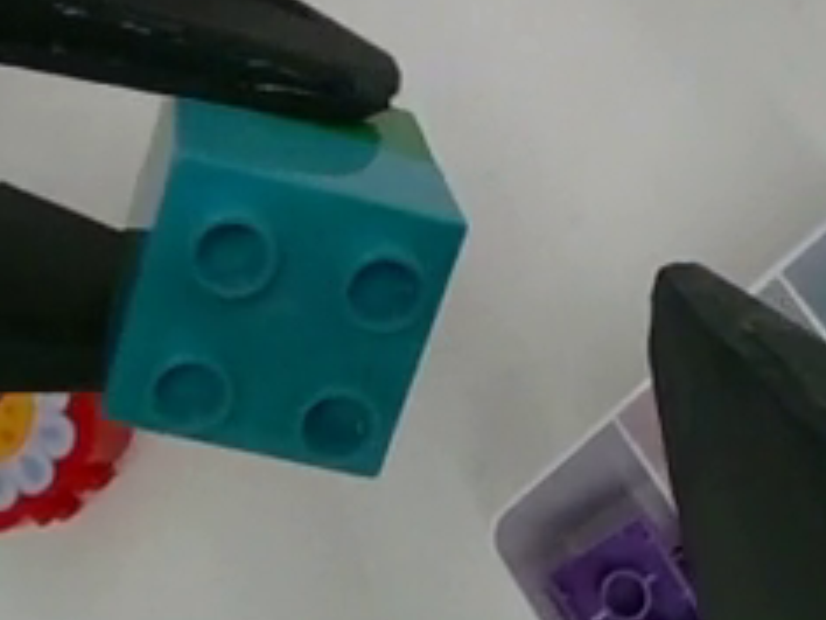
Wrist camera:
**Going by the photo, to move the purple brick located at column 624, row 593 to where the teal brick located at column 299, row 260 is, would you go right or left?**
Left.

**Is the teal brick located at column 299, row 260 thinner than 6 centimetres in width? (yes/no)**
Yes.

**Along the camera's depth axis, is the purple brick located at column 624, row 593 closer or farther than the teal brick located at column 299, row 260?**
Farther.

